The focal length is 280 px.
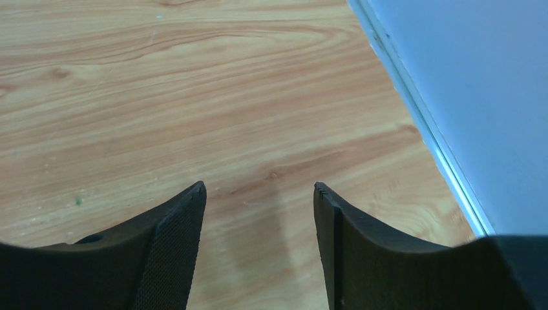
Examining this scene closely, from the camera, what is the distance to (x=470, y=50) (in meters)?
0.275

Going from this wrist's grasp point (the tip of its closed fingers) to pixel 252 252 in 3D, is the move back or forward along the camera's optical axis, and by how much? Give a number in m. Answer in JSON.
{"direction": "forward", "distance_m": 0.031}

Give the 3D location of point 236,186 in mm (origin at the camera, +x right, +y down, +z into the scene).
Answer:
(-24, 23, 191)

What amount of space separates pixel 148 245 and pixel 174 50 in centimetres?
17.9

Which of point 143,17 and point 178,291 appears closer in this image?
point 178,291

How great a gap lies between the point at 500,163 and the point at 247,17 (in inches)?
11.42

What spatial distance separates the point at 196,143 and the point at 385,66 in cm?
24.7

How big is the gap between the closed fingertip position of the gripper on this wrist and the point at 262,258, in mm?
58

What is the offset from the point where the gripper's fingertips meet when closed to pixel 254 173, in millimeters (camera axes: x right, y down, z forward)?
(-6, -5, 49)

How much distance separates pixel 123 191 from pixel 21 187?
53mm

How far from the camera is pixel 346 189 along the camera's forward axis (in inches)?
8.38

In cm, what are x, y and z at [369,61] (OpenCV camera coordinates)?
(9.4, -8.8, 26.5)

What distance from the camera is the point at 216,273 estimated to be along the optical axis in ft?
0.558

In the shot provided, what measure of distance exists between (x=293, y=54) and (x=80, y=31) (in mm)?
162

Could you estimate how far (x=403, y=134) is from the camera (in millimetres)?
246

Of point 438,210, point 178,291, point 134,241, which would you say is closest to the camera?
point 134,241

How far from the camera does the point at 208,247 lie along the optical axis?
0.570 feet

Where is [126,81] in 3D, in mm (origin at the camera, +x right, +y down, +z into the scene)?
(-102, -51, 195)

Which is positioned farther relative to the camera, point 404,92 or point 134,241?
point 404,92

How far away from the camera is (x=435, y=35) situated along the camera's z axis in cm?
30.2

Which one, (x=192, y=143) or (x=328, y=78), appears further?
(x=328, y=78)

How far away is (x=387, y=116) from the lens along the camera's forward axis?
0.248 meters

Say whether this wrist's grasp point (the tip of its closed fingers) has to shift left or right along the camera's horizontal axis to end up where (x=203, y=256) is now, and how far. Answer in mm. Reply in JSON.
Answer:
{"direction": "left", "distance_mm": 36}

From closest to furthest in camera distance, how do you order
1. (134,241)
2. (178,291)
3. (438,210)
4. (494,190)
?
(134,241) < (178,291) < (438,210) < (494,190)

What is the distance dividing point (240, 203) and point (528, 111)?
27.0cm

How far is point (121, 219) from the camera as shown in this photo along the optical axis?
0.166 meters

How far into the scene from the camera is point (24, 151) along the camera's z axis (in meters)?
0.164
